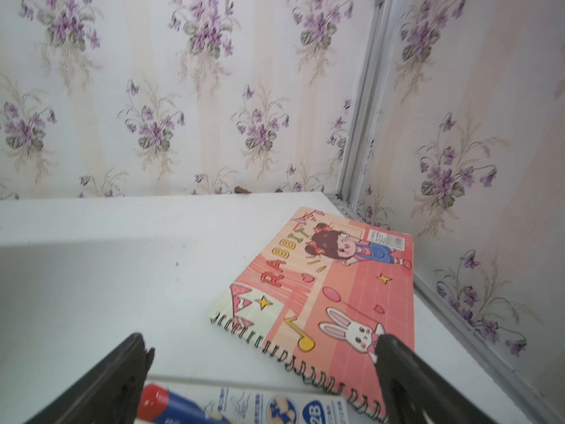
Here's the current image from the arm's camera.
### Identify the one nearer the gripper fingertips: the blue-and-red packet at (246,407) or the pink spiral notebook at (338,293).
blue-and-red packet

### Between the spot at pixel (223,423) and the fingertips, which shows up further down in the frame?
the spot at pixel (223,423)

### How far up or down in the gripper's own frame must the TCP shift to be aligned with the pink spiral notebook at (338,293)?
down: 11.7 cm

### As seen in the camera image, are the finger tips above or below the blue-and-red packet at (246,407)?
above

